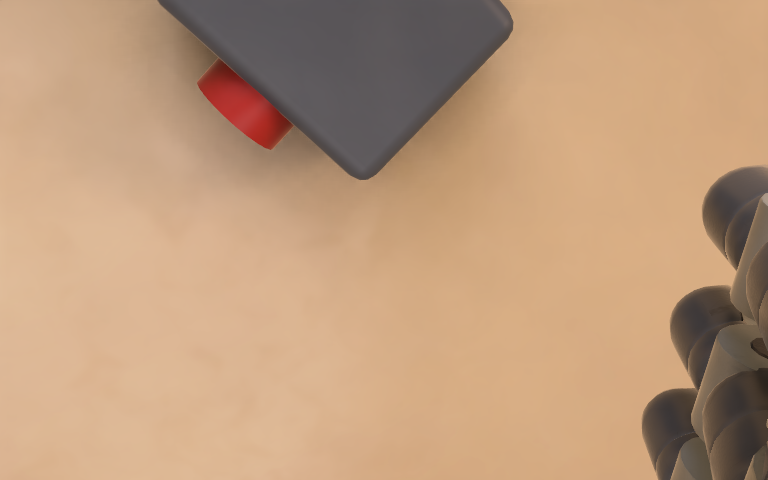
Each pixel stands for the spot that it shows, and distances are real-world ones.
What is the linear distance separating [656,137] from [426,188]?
0.125 metres

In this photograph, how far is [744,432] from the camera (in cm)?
11.6

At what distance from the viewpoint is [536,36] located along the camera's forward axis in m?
0.322

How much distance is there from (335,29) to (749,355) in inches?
6.92

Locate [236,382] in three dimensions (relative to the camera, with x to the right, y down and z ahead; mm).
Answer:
(-79, 77, 364)

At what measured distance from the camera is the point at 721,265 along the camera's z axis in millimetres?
393

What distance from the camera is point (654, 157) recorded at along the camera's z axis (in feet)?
1.176

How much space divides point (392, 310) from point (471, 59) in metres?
0.153

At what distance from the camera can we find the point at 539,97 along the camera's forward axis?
0.334 metres

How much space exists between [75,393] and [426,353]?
186mm

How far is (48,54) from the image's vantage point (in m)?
0.287

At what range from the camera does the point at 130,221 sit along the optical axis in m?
0.321

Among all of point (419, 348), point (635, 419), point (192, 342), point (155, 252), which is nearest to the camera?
point (155, 252)

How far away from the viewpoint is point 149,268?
0.331 m

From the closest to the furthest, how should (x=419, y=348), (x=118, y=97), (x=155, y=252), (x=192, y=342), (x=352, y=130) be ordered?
1. (x=352, y=130)
2. (x=118, y=97)
3. (x=155, y=252)
4. (x=192, y=342)
5. (x=419, y=348)

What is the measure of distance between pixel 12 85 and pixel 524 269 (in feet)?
0.862

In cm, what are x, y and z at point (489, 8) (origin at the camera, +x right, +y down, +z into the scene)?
(4.0, -8.7, 25.4)

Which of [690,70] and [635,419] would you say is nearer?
[690,70]

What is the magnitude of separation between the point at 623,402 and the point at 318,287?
209 millimetres

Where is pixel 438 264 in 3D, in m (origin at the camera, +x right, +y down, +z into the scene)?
(0.029, 0.013, 0.359)

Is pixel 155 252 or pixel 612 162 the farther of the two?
pixel 612 162

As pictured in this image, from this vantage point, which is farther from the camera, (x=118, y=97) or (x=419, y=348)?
(x=419, y=348)

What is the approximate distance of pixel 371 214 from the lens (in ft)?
1.120
